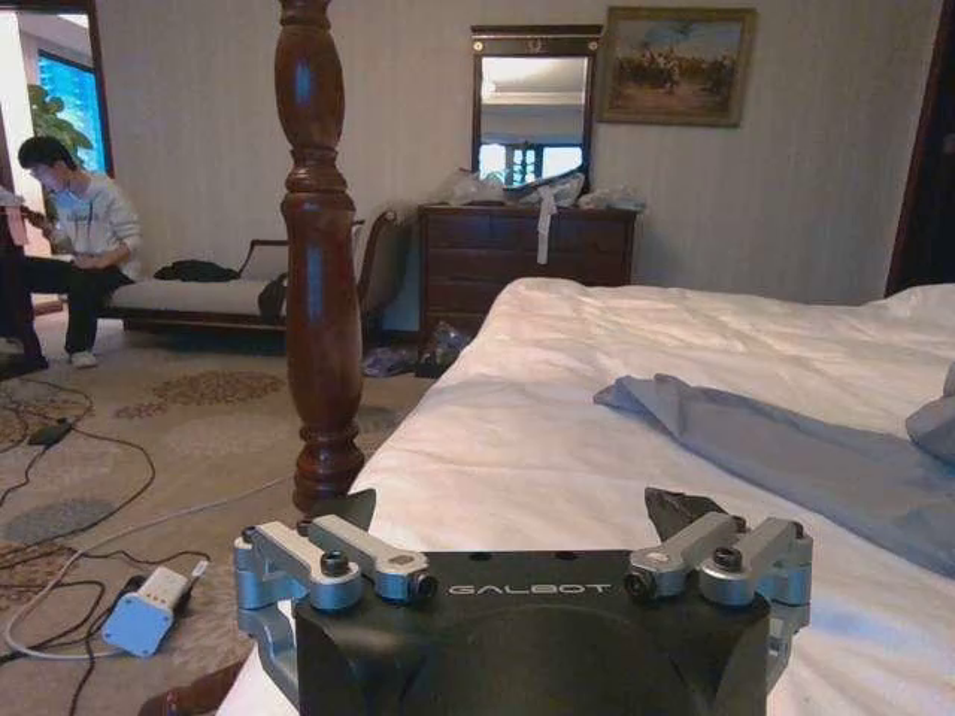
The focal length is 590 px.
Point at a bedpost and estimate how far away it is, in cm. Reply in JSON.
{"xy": [323, 339], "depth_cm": 73.9}
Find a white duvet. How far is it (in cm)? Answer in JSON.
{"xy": [505, 461], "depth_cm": 43.9}
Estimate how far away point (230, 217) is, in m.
3.810
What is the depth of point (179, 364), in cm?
316.0
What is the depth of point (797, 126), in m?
3.346
